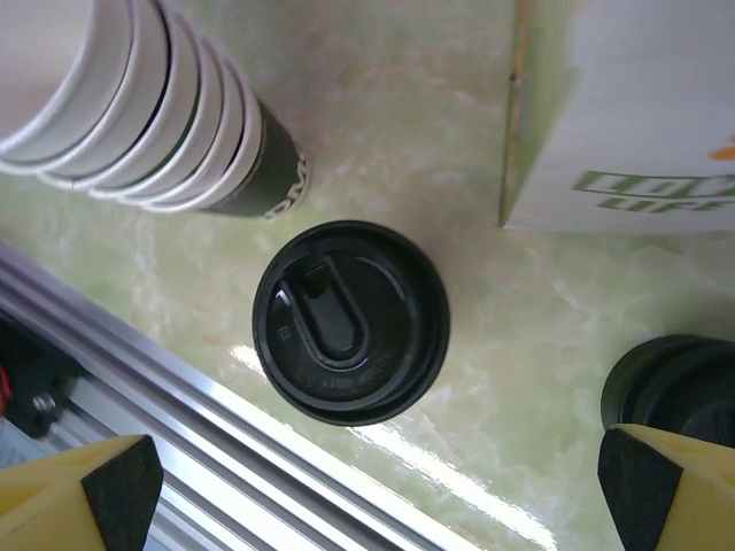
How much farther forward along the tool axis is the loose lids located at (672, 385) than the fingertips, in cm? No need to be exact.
Estimated 10 centimetres.
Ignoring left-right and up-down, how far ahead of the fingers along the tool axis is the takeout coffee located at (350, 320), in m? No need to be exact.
Still 0.09 metres.
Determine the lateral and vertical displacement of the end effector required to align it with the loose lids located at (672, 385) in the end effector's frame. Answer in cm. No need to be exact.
The in-plane displacement from the gripper axis to the loose lids located at (672, 385) amounts to 14 centimetres to the right and 6 centimetres down.
